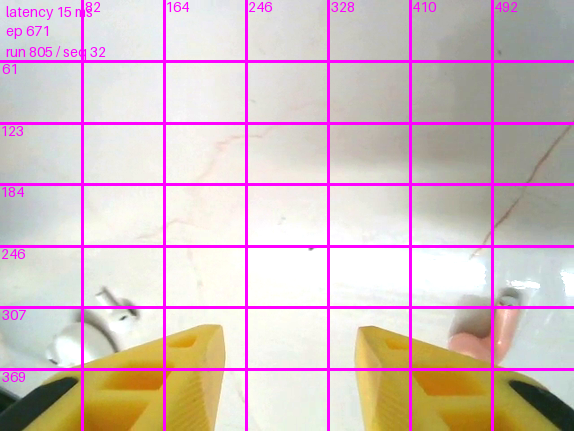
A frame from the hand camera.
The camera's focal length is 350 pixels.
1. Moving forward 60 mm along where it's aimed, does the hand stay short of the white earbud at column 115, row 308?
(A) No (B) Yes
(B) Yes
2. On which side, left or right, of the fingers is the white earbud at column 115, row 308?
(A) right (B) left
(B) left
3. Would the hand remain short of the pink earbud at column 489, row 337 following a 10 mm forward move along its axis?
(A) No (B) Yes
(B) Yes
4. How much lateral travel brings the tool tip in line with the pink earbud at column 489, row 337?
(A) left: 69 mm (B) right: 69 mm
(B) right: 69 mm
